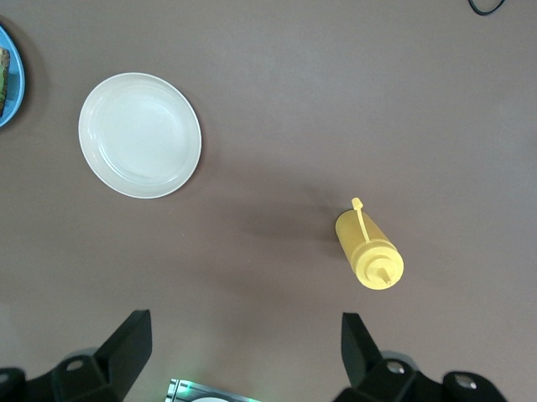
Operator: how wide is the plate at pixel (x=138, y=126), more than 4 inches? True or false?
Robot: True.
